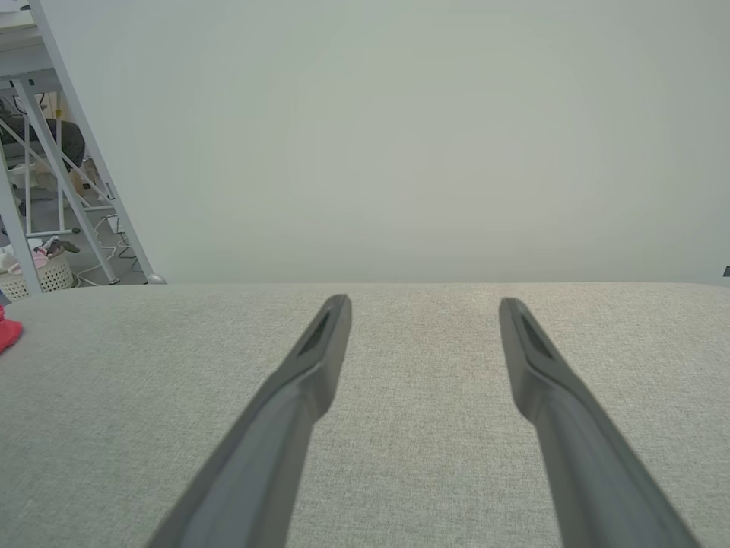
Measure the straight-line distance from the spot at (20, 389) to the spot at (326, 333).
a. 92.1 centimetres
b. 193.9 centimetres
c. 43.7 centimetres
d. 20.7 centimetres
c
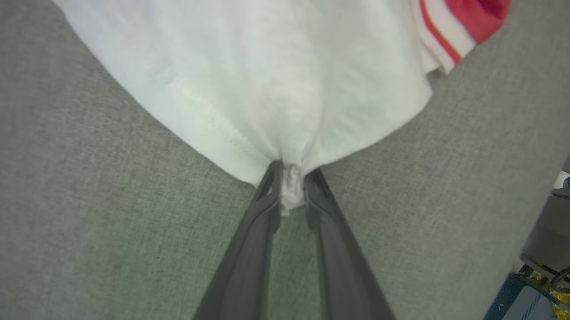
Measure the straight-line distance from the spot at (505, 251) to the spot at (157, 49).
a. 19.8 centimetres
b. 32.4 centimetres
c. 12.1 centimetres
a
